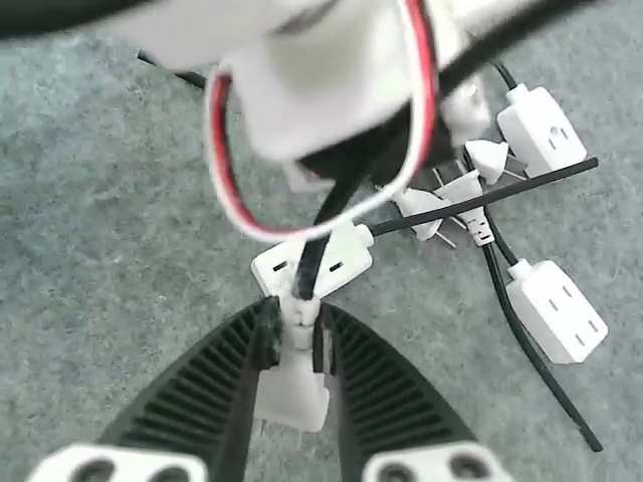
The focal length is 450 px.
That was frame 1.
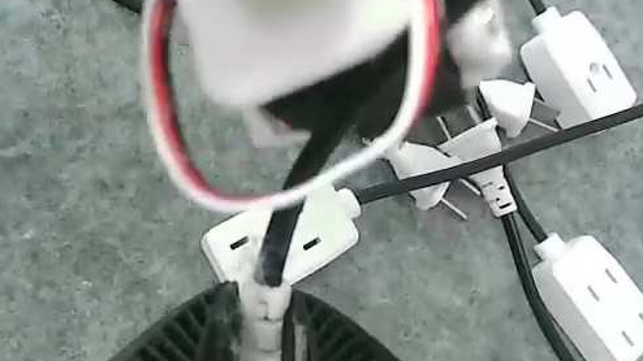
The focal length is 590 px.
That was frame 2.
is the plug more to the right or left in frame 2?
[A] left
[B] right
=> B
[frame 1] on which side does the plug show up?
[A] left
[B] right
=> B
